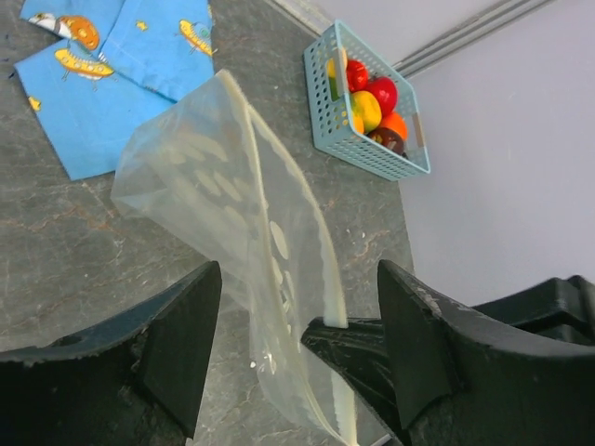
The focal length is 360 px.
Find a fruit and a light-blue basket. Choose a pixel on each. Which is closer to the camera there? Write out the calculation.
Fruit: at (381, 87), depth ~ 70.2 cm
Light-blue basket: at (337, 138), depth ~ 56.6 cm
Comparison: 56.6 < 70.2
Closer to the camera: light-blue basket
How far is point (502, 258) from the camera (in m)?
0.705
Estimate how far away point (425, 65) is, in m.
0.837
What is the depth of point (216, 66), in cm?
47.2
